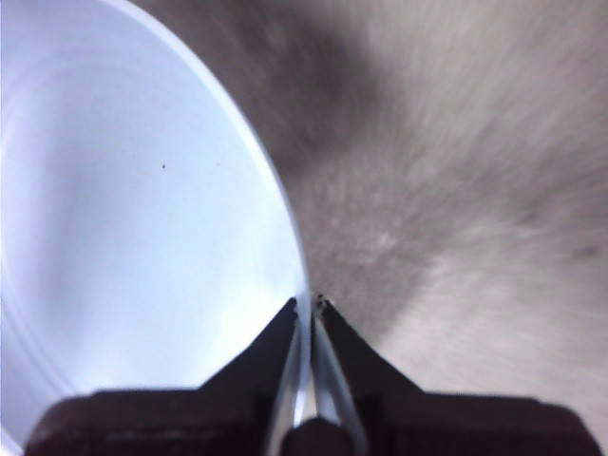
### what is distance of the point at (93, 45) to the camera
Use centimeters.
About 15.2 centimeters from the camera.

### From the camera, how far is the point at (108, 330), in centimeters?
I'd estimate 19.0 centimeters.

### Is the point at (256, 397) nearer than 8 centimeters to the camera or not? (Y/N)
Y

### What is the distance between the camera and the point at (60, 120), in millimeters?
The point at (60, 120) sits about 172 millimeters away.

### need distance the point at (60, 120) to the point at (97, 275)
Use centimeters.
6.7 centimeters or so.

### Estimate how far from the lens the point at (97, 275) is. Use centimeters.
That's 18.8 centimeters.

